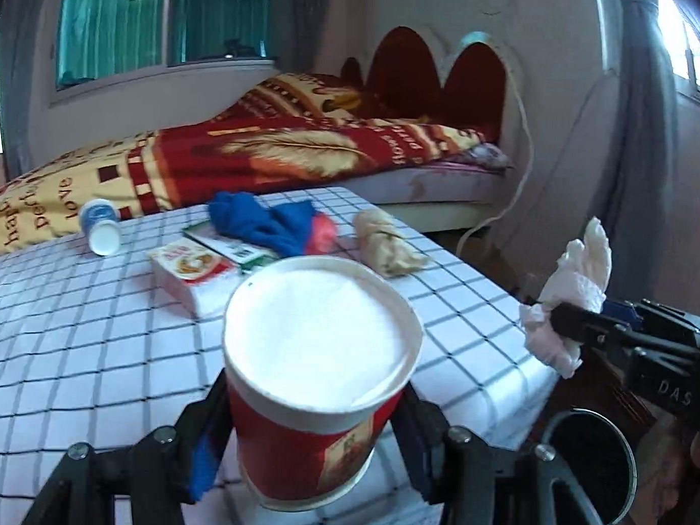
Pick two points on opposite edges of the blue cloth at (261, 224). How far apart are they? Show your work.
Actual size ~ 10.8 cm
Edges: (210, 218), (311, 230)
Size in pixels = sqrt((311 - 210)**2 + (230 - 218)**2) = 102 px
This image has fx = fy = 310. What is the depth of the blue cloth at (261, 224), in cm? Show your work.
Distance from the camera = focal length * actual size / size in pixels = 310 * 10.8 / 102 = 32.8 cm
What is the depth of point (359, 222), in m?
0.358
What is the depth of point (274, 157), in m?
0.585
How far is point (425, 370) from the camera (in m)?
0.214
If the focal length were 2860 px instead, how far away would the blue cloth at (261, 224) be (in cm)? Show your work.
Distance from the camera = focal length * actual size / size in pixels = 2860 * 10.8 / 102 = 302.8 cm
